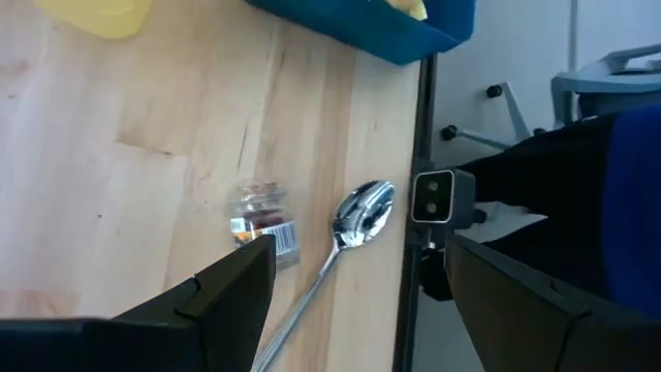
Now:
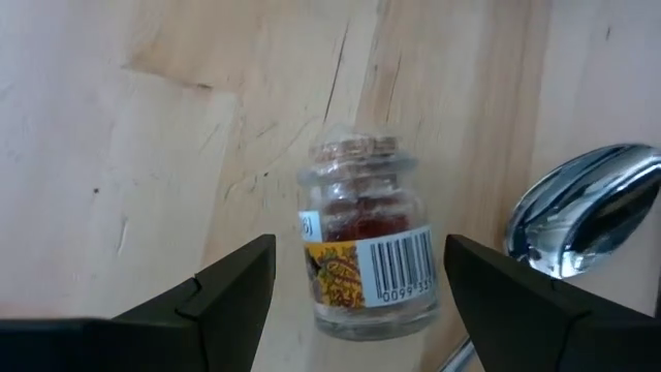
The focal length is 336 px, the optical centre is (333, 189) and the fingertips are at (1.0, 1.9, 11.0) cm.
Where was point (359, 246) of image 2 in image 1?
[262, 232]
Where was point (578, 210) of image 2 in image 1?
[359, 212]
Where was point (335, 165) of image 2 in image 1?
[248, 196]
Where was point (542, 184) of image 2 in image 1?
[347, 199]
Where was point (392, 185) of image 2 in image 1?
[276, 204]
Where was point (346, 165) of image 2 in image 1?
[254, 196]
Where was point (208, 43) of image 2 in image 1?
[169, 129]
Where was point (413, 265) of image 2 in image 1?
[286, 238]
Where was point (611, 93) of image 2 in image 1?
[376, 156]
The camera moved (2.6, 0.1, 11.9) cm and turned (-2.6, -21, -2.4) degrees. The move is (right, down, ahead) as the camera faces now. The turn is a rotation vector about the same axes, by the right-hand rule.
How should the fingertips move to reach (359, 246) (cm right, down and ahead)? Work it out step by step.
Match in image 1: (262, 232)
Lens distortion: small
Without the rotation = (262, 232) rotated by (2.6, 21, 2.4) degrees = (385, 216)
Parallax in y = 216 - 246 = -30 px
Pixels from centre = 216 - 189 = 27 px
Depth = (focal length * move down - pixels from centre * move ahead) / parallax = (336 * 0.1 - 27 * 11.9) / (-30) = (33.6 - 321.3) / (-30) = -287.7 / (-30) = 9.6 cm
Right of the camera = (x - centre x) * depth / focal length = (359 - 333) * 9.6 / 336 = 0.7 cm
Down from the camera = (y - centre y) * depth / focal length = (246 - 189) * 9.6 / 336 = 1.6 cm
From the fingertips = (right, down, depth) - fingertips = (0.7, 1.6, 9.6) - (1.0, 1.9, 11.0) = (-0.3, -0.3, -1.4) cm
Is that point where the fingertips would close? yes
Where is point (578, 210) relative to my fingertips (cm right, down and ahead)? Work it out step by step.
Match in image 1: (359, 212)
Lens distortion: small
Without the rotation = (359, 212) rotated by (2.6, 21, 2.4) degrees = (492, 202)
Parallax in x = 492 - 578 = -86 px
Pixels from centre = 492 - 333 = 159 px
Depth = (focal length * move right - pixels from centre * move ahead) / parallax = (336 * 2.6 - 159 * 11.9) / (-86) = (873.6 - 1892.1) / (-86) = -1018.5 / (-86) = 11.8 cm
Right of the camera = (x - centre x) * depth / focal length = (578 - 333) * 11.8 / 336 = 8.6 cm
Down from the camera = (y - centre y) * depth / focal length = (210 - 189) * 11.8 / 336 = 0.7 cm
From the fingertips = (right, down, depth) - fingertips = (8.6, 0.7, 11.8) - (1.0, 1.9, 11.0) = (7.6, -1.2, 0.8) cm
Is that point where the fingertips would close? no
